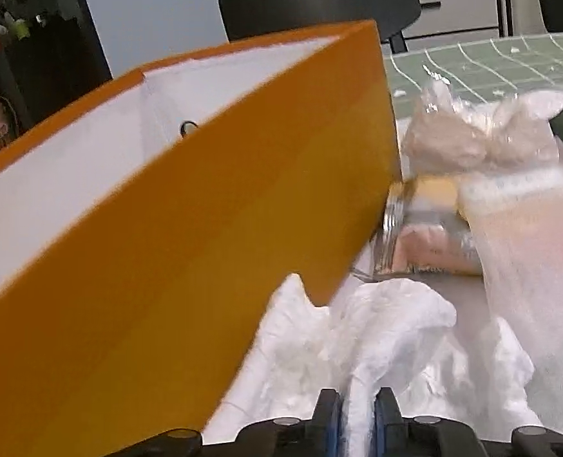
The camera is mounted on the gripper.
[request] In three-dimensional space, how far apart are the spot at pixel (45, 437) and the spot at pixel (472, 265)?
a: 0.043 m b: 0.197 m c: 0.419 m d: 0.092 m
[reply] b
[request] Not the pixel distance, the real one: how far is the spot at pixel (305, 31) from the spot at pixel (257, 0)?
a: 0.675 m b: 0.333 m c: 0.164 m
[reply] a
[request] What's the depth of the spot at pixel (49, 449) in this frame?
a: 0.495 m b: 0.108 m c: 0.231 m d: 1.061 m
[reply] b
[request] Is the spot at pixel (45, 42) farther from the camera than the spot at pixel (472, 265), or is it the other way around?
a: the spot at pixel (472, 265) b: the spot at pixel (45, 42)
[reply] b
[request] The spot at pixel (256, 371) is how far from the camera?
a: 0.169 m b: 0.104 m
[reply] a
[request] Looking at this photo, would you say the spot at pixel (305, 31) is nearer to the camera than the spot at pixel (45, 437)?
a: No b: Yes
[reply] a
